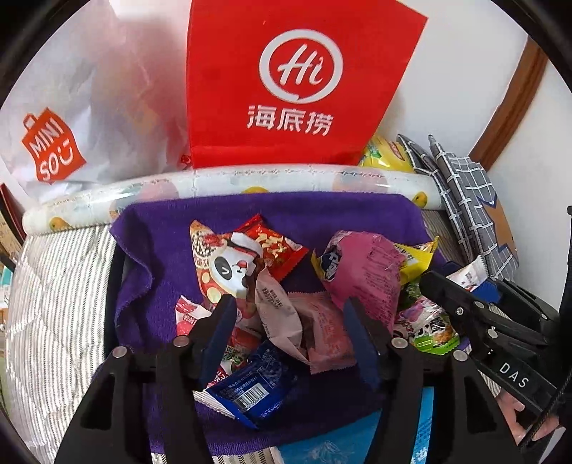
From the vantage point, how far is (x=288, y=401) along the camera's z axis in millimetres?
133

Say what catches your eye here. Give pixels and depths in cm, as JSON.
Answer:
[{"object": "puffy pink bag", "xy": [361, 271], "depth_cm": 15.0}, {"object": "yellow packet", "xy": [417, 257], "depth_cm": 16.8}, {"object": "pale pink wrapper", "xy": [322, 328], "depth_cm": 15.1}, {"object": "red packet", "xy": [275, 246], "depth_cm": 19.1}, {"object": "panda-print packet", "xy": [222, 264], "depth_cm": 13.4}, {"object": "dark blue packet", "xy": [257, 389], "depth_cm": 11.4}]

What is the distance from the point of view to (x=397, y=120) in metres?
0.347

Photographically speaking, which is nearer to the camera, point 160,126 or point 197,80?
point 197,80

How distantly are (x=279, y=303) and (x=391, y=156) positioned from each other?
0.320 m

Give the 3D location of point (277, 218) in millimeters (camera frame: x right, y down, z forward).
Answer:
(-13, -25, 227)

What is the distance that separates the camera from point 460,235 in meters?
0.276

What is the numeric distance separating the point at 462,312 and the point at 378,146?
0.302 m

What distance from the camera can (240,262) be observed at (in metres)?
0.136

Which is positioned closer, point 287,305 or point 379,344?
point 379,344

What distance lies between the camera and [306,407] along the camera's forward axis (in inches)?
5.18

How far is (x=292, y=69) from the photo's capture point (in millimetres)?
167

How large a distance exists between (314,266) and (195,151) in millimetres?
187

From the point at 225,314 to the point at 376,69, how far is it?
26.1 centimetres

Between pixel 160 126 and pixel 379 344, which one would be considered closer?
pixel 379 344

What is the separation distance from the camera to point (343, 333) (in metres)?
0.152

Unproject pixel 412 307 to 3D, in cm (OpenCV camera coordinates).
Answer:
(9.0, 4.7, 13.9)

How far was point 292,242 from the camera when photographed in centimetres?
20.3
